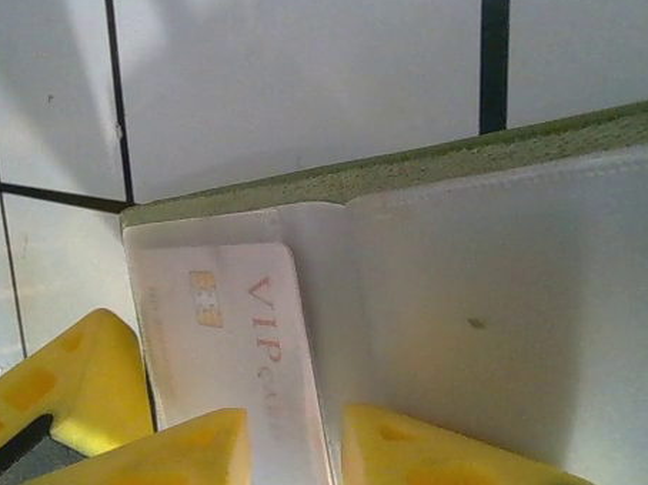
[request] How close are the fingertips to the pale VIP card located at x=220, y=307, distance-wise in mm? Answer in JSON.
[reply] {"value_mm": 31}
